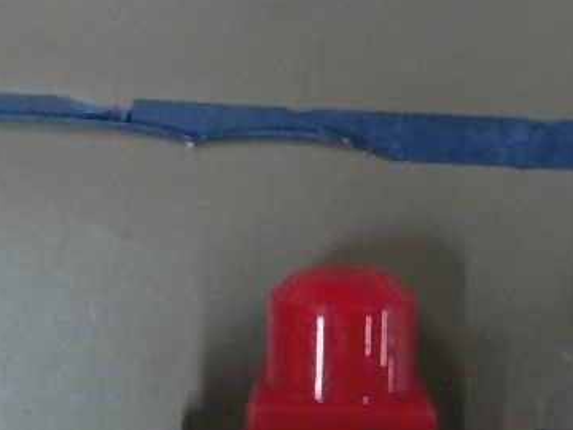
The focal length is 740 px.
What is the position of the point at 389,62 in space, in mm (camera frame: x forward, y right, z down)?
(154, 21, -32)

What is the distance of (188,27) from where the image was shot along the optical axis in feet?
0.51

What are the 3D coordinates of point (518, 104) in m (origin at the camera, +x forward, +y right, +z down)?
(0.153, 0.048, -0.023)

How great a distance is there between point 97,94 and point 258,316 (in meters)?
0.06

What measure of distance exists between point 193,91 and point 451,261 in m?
0.07

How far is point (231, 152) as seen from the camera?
15.5 centimetres

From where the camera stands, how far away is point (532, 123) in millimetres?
153

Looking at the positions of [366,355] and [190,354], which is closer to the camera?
[366,355]

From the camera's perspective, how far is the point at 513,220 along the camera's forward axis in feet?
0.50

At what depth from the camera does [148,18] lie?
0.15m

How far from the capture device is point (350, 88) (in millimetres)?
154

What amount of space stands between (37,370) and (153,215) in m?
0.04

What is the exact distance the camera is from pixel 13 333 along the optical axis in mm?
159

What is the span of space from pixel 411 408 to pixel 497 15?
3.25 inches

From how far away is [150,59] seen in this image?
156 millimetres

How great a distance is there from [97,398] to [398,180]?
0.08m

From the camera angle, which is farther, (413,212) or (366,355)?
(413,212)

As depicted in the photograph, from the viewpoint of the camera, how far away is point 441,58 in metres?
0.15

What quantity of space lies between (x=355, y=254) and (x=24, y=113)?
2.98 inches

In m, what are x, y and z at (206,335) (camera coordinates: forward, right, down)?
(0.157, -0.017, 0.025)

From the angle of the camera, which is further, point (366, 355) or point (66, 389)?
point (66, 389)
